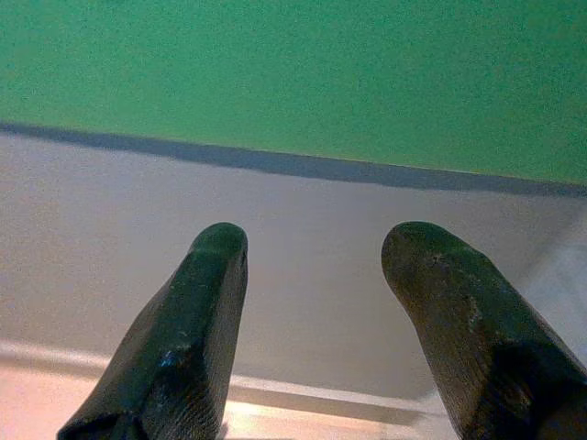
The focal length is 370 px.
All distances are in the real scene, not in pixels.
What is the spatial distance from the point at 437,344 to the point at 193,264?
0.173 ft

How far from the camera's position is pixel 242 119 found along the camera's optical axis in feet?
0.975

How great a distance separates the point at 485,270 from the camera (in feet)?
0.233

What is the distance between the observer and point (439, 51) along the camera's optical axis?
0.799 feet

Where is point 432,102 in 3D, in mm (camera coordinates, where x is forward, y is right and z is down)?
(268, 100, -82)

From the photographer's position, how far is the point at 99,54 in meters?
0.274

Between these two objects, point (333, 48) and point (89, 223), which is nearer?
point (333, 48)

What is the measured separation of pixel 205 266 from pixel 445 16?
233 mm

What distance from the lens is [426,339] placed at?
8.3 centimetres

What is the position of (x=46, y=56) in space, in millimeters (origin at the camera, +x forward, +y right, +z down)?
(281, -186, -121)

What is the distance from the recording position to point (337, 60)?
25.6cm

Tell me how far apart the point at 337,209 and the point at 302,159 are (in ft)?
0.221

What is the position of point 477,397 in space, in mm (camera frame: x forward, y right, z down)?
(64, 32, 31)

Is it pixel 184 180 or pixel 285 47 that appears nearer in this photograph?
pixel 285 47

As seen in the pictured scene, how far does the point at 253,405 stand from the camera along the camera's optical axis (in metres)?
0.779

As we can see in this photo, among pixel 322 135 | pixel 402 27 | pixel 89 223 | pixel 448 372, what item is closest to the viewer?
pixel 448 372

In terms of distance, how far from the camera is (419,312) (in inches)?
3.40

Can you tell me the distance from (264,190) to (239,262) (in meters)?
0.273

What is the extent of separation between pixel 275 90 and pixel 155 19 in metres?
0.093

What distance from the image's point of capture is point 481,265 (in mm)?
73

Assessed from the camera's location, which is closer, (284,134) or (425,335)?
(425,335)

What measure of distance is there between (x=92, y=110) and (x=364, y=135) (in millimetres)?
226

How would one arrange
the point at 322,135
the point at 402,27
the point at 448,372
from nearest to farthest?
the point at 448,372, the point at 402,27, the point at 322,135
